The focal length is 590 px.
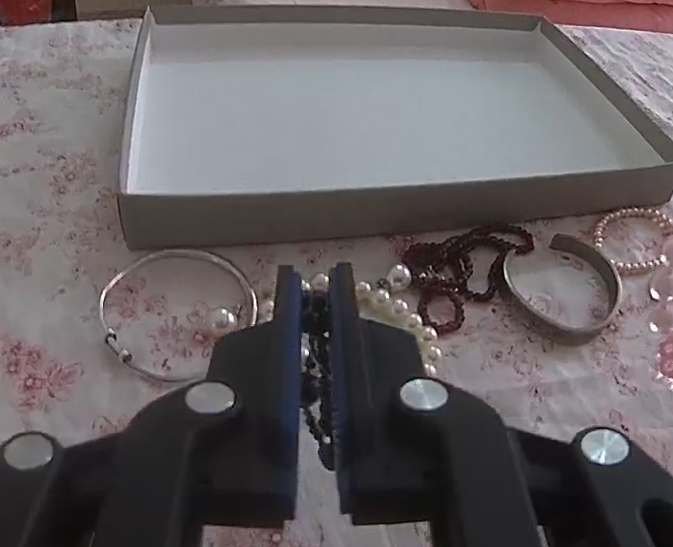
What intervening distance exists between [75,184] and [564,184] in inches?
10.38

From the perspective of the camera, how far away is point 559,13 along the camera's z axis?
1182mm

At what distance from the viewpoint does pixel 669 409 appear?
23.7cm

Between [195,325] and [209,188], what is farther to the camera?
[209,188]

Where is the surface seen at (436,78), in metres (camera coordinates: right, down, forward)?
(0.074, -0.140, 0.406)

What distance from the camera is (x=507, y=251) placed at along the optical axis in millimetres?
294

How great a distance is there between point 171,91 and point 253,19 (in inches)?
3.59

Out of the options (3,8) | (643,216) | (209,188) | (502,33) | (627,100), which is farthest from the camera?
(3,8)

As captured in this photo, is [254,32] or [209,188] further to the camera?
[254,32]

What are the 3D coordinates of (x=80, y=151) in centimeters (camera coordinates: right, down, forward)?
(-14.9, -6.6, 31.2)

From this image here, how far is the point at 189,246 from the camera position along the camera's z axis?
10.84 inches

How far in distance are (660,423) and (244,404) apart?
225 millimetres

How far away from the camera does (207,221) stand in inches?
10.34

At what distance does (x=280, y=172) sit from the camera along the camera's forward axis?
12.52 inches

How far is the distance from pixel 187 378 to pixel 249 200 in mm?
83

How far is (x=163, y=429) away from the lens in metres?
0.074

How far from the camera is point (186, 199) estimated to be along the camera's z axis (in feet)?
0.819

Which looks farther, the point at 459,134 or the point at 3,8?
the point at 3,8

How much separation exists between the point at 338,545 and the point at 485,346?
4.35 inches

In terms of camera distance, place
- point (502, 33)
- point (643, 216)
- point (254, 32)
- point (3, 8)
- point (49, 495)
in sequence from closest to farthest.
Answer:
point (49, 495)
point (643, 216)
point (254, 32)
point (502, 33)
point (3, 8)

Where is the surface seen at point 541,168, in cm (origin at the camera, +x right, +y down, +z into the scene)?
(12.9, -6.2, 34.8)

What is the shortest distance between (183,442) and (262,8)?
0.387 metres

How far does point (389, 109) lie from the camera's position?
1.221 ft
